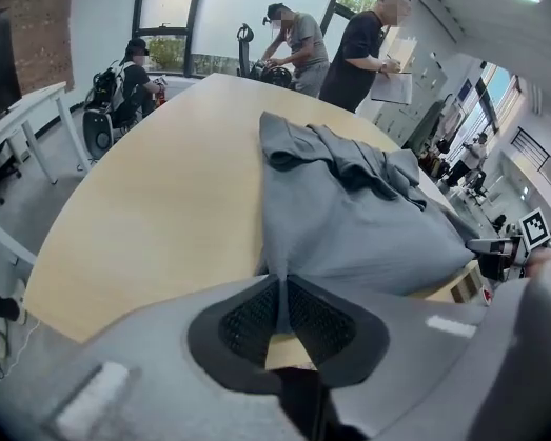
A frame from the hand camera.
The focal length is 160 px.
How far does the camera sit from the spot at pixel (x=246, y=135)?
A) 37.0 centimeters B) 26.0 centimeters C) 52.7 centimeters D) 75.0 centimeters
B
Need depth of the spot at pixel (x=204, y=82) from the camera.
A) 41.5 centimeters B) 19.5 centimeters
A
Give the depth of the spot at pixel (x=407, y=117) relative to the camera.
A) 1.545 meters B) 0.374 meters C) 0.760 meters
A
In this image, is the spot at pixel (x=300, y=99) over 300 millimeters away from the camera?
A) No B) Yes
B
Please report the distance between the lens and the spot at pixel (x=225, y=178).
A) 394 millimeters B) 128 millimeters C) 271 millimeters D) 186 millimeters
D
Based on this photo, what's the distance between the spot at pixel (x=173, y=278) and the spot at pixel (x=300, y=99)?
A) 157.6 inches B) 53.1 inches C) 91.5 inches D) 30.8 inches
D
